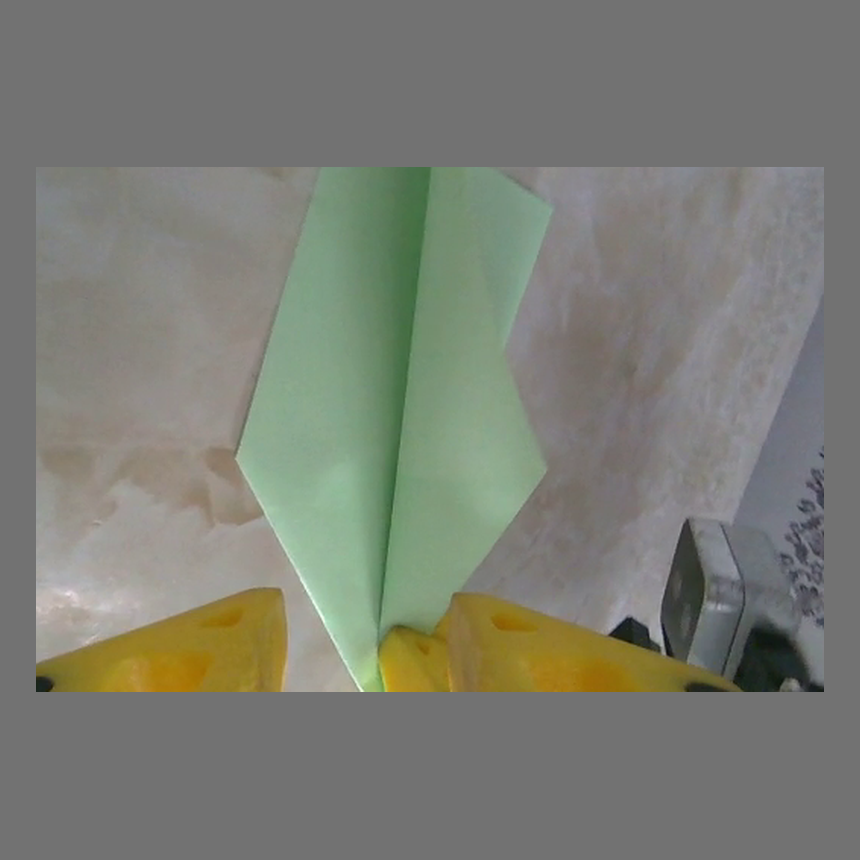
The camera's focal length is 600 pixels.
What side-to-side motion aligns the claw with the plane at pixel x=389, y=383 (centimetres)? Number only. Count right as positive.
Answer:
0.6
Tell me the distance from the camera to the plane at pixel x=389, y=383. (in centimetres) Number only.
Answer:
18.1
